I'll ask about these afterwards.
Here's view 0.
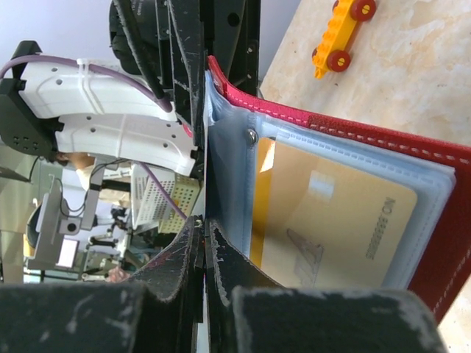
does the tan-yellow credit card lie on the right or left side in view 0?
Right.
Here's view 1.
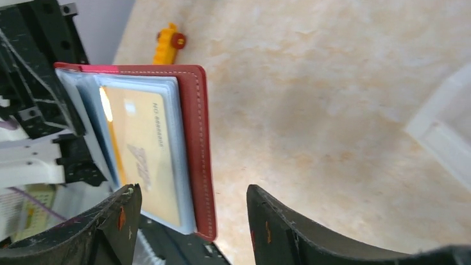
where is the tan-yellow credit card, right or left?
Left.
